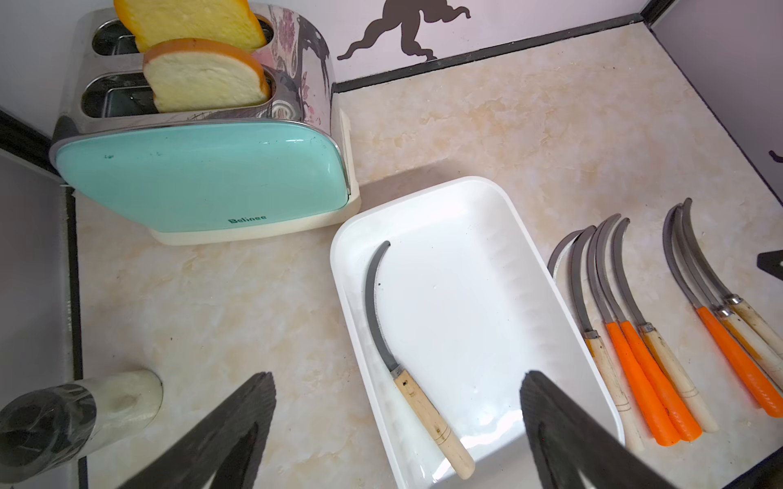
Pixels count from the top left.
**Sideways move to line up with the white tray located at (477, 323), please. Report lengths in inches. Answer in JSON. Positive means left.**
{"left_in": -4.6}

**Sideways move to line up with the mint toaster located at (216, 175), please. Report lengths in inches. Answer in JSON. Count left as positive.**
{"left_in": 6.4}

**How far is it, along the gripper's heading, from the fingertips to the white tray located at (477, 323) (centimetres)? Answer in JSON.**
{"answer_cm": 22.6}

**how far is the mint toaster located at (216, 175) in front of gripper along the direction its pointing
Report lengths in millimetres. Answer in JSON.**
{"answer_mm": 183}

